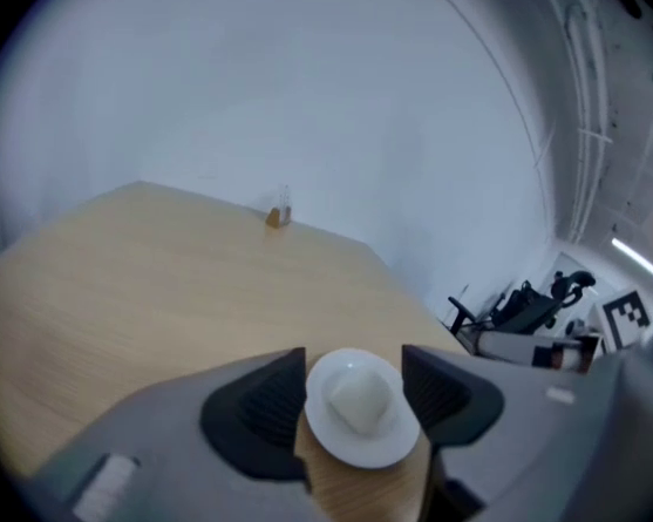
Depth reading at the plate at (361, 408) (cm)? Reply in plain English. It's 17.8 cm away.
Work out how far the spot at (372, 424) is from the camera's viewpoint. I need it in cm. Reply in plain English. Looks like 16.2 cm.
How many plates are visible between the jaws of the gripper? There is one plate visible between the jaws of the gripper.
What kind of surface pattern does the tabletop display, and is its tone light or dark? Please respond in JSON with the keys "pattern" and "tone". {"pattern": "wood grain", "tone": "light"}
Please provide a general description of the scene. A gripper with dark, ribbed fingertips is positioned over a light wooden table, with a round white dish holding a pale object between its jaws. A small item with a brown base and a clear upper part stands near the far edge of the table, in front of a plain pale wall. On the right, the background contains a black office chair, a black-and-white patterned square and pipes along the ceiling.
